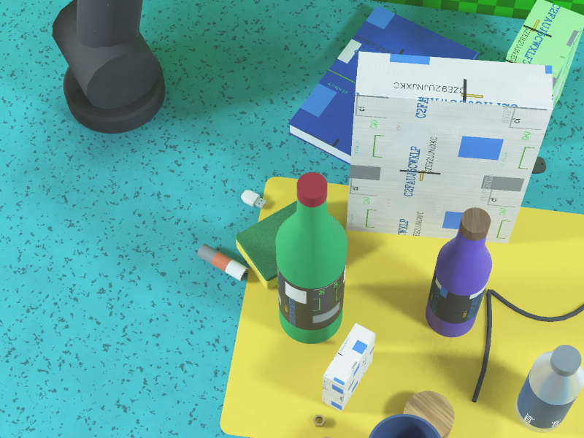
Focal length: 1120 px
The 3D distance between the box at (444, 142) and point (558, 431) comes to 0.36 metres.
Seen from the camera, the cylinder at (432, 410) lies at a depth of 1.26 metres.
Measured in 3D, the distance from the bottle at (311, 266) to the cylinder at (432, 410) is 0.24 metres.
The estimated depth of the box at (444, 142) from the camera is 1.21 metres.
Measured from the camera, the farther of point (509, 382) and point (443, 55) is point (443, 55).
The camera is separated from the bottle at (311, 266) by 1.16 metres.
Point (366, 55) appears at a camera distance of 1.17 metres.
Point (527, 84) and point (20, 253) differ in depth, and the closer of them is point (527, 84).
